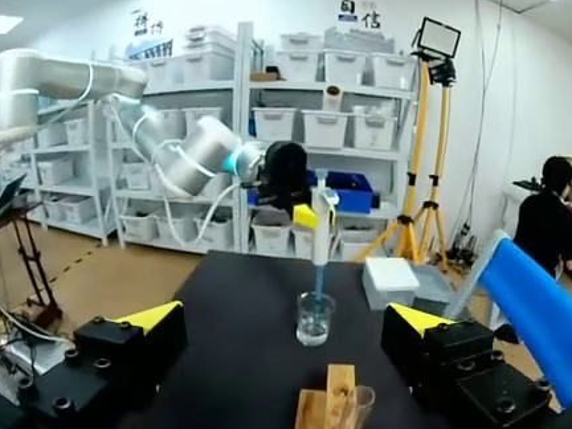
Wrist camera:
how far apart the tube located at (355, 416) and the white box located at (392, 281)
A rough figure will do.
44 centimeters

how far apart the spot at pixel (468, 135) and the spot at pixel (110, 0)
A rough figure will do.
401 centimeters

how far apart the spot at pixel (421, 168) and the spot at pixel (69, 216)
A rough figure will do.
354 centimeters

how far apart the spot at pixel (242, 114) and the spot at pixel (200, 84)
A rough figure will do.
40 centimeters

Okay, the spot at pixel (200, 84) versus the tube located at (355, 416): which one's closer to the camera?
The tube located at (355, 416)

The white box located at (392, 281) is how far from the camera? A rough figure will do.
56 centimeters

The spot at pixel (242, 114) nearer to the lens than the spot at pixel (421, 168)?
Yep

